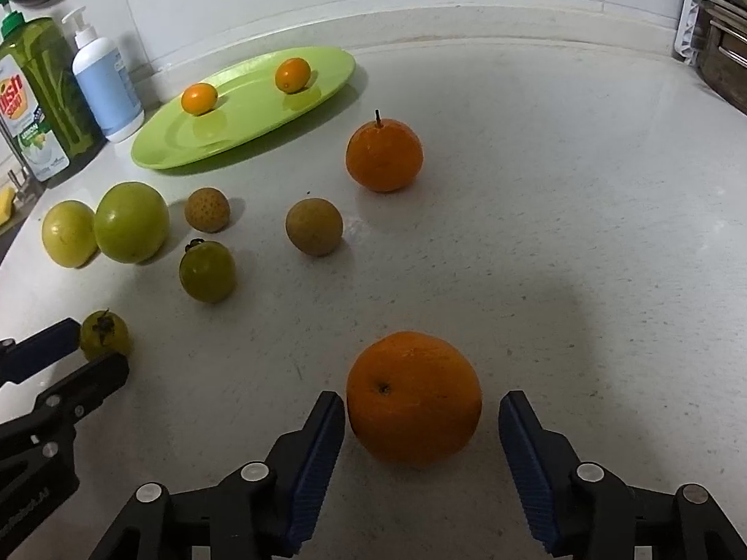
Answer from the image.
- Find the true width of the large orange. Use centimetres. Roughly is fine.
- 4 cm
- Camera-to-large orange range, in centimetres? Roughly is fine.
- 10 cm
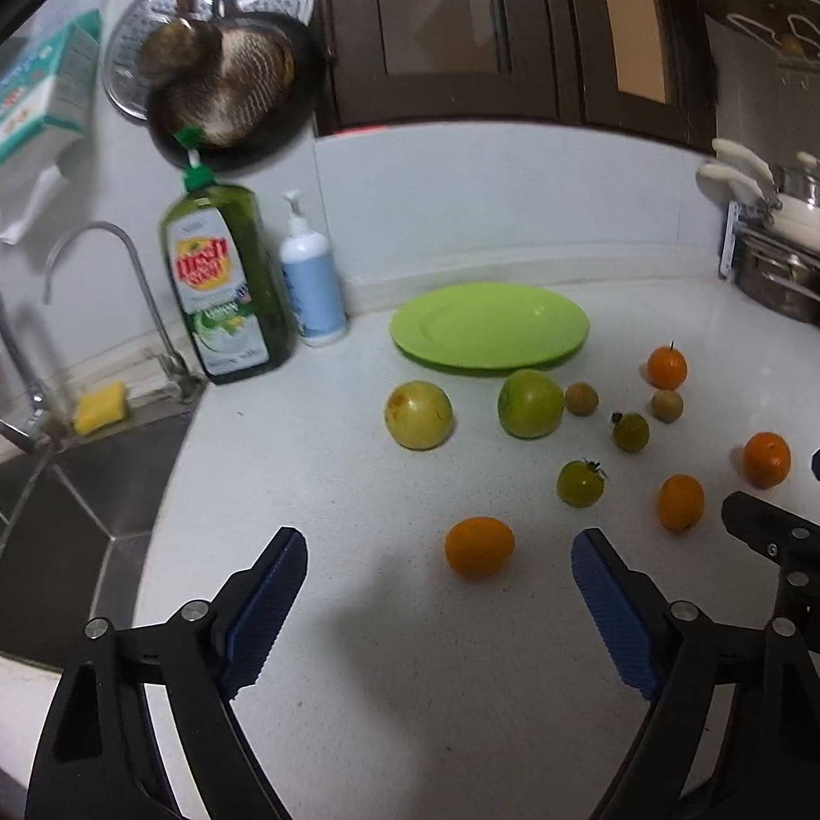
- Find the true width of the orange. Use centimetres. Roughly is fine.
- 4 cm
- Camera-to-pump bottle range, in centimetres? Roughly is fine.
- 39 cm
